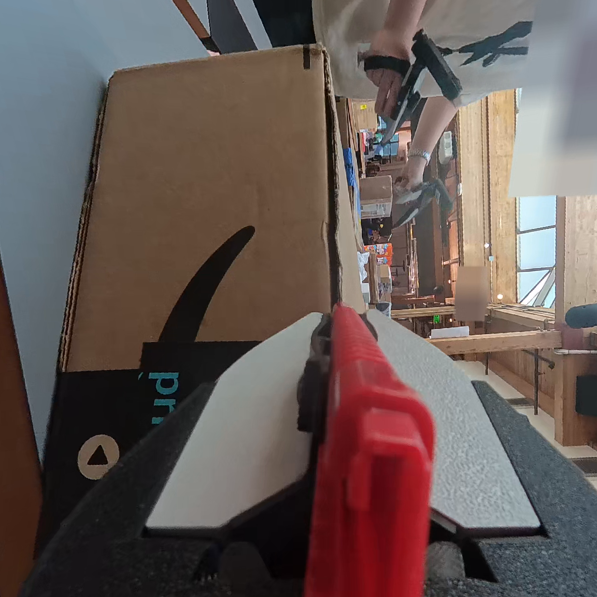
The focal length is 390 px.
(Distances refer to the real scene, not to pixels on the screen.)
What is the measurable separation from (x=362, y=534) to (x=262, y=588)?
0.02 meters

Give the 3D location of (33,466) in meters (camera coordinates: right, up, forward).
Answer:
(-0.111, -0.074, 0.173)

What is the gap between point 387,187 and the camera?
4.900 ft

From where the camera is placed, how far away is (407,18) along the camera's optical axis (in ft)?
2.56

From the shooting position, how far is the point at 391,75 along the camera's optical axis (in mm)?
801

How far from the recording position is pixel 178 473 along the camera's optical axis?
7.2cm

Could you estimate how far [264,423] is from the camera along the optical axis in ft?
0.27

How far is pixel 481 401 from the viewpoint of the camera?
8.1 cm

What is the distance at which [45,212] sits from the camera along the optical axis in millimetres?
200

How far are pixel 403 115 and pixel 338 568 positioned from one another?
925 mm

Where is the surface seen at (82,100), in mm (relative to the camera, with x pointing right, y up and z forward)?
(-110, 100, 237)

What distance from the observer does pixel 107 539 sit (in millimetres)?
61

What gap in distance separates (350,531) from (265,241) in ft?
0.54

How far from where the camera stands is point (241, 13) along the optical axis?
570 mm

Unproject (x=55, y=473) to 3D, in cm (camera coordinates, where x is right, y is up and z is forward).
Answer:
(-10.0, -7.6, 16.9)
